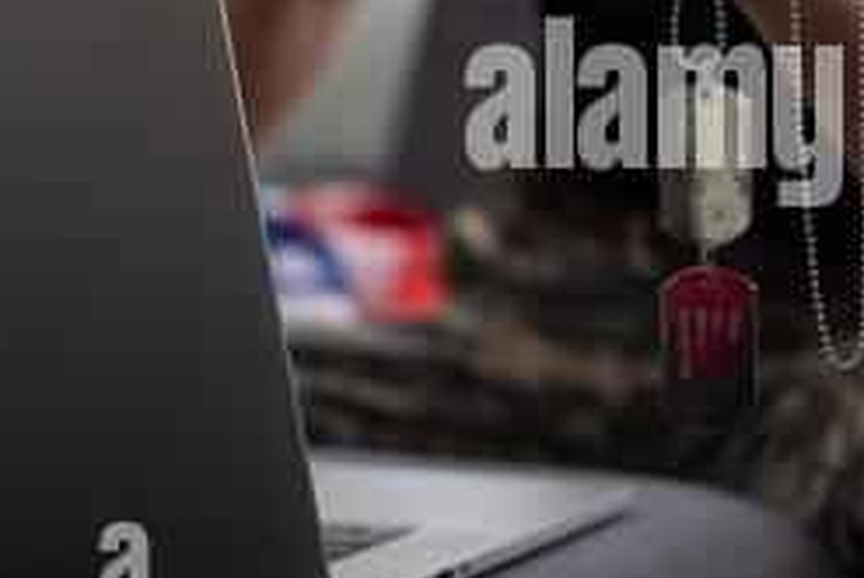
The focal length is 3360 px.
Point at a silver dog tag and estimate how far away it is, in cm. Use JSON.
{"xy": [704, 162], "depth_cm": 104.8}
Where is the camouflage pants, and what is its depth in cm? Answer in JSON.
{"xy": [851, 460], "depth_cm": 135.1}
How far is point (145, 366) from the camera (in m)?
1.068
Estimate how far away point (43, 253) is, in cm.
106.3
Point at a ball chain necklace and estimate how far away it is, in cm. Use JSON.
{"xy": [725, 152], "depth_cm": 104.3}
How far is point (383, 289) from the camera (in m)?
1.905
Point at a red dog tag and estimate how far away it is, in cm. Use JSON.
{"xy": [711, 345], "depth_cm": 104.9}
